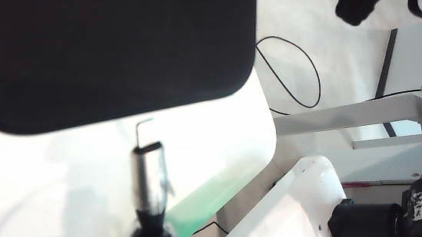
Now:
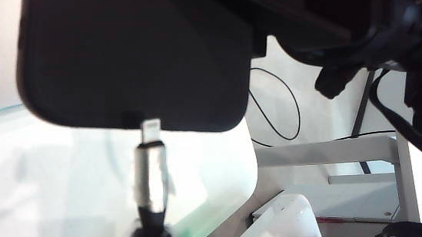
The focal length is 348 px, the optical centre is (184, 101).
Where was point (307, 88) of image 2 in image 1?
[326, 54]
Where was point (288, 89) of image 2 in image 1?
[307, 56]
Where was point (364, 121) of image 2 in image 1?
[388, 83]
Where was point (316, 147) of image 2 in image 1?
[337, 111]
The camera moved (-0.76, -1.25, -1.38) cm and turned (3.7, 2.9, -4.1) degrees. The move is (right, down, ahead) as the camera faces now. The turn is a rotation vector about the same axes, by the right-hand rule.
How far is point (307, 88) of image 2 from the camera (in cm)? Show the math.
In image 1: (326, 54)
Lens distortion: small
Corrected for the turn = (326, 54) rotated by (-3.7, -2.9, 4.1) degrees = (307, 87)
Shift in y = 87 - 88 = -1 px, too small to triangulate
Depth ≈ 221.2 cm
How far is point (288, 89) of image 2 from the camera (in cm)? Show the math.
In image 1: (307, 56)
Lens distortion: small
Corrected for the turn = (307, 56) rotated by (-3.7, -2.9, 4.1) degrees = (289, 87)
Shift in y = 87 - 89 = -2 px, too small to triangulate
Depth ≈ 203.0 cm
